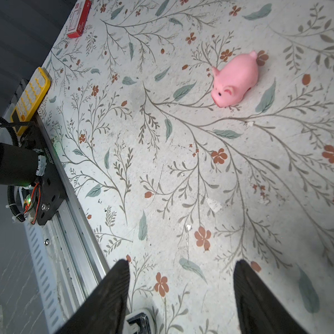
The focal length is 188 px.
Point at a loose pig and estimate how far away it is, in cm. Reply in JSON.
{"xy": [234, 81], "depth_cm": 16.4}
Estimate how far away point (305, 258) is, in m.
0.135
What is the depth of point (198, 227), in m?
0.179
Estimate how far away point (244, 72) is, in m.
0.161
